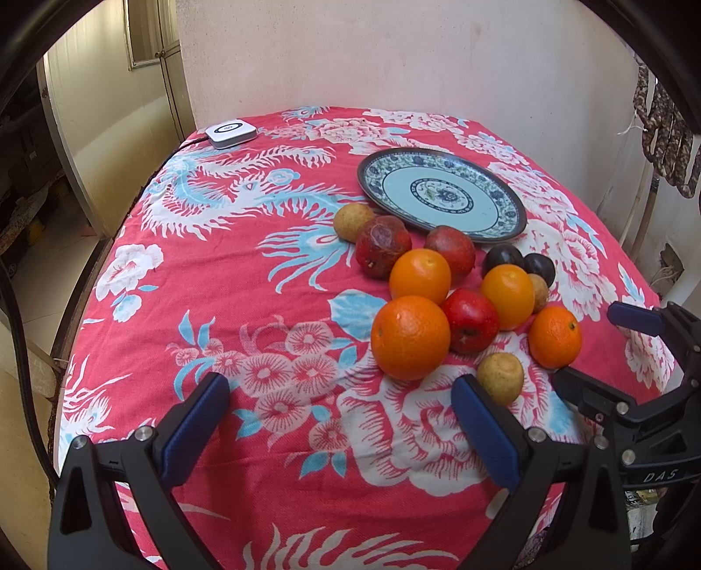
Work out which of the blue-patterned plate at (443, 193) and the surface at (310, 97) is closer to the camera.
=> blue-patterned plate at (443, 193)
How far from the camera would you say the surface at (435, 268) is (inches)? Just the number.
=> 4.6
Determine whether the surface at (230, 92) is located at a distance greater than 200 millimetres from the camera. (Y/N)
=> Y.
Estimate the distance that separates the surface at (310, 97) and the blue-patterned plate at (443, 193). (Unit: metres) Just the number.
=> 0.330
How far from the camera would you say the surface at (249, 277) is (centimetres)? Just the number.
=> 15.2
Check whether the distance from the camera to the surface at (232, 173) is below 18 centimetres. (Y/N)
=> N.
